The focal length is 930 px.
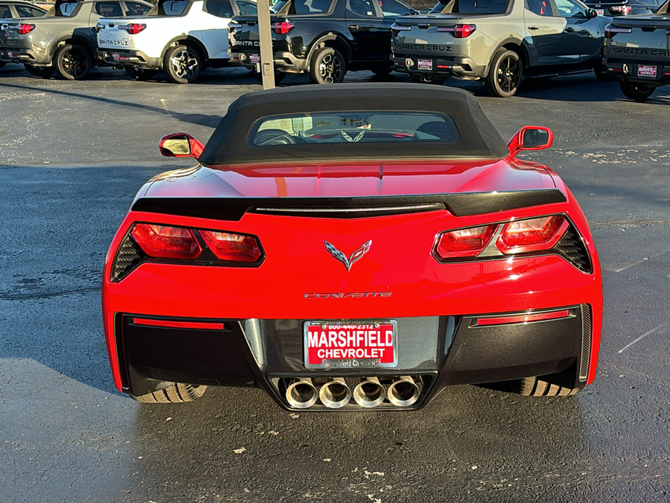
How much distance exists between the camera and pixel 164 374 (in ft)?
11.3

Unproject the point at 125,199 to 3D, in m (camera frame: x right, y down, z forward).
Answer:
(-1.91, -0.47, 8.50)

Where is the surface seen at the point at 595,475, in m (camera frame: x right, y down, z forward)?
(0.93, 0.80, 3.29)

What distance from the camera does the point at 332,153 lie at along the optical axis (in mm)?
3957

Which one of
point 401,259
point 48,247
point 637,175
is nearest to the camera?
point 401,259

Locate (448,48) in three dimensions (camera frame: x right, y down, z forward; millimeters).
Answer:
(1827, -3267, 14979)

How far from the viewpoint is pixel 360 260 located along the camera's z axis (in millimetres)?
3151

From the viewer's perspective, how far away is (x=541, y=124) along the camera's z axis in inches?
506

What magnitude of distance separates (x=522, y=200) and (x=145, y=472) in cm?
169

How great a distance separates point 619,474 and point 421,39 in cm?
1272

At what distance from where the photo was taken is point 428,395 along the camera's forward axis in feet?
10.8

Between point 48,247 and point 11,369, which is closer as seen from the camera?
point 11,369

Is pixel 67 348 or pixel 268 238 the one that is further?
pixel 67 348

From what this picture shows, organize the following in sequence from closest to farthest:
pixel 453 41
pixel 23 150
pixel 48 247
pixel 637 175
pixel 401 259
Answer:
pixel 401 259, pixel 48 247, pixel 637 175, pixel 23 150, pixel 453 41

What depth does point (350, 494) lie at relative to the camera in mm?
3206

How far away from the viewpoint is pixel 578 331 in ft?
11.1

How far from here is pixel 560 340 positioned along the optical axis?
3.35 meters

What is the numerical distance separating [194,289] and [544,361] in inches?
50.8

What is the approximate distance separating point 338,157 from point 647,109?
37.0 feet

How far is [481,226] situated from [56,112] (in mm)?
13560

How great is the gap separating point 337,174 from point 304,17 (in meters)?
14.4

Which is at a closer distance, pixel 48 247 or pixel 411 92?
pixel 411 92

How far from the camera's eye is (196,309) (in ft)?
10.6
